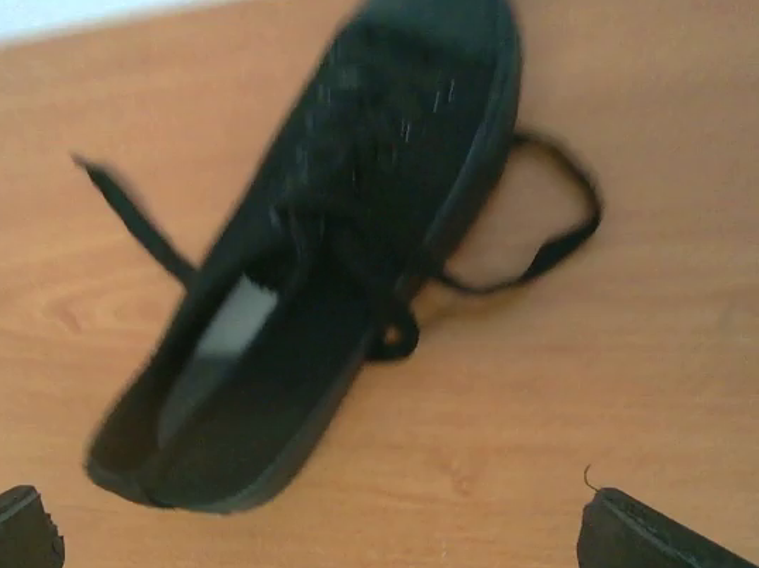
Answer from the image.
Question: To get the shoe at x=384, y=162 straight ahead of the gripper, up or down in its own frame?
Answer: up

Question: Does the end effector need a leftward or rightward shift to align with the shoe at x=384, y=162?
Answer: right

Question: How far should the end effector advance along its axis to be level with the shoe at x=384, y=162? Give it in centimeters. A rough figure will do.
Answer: 14

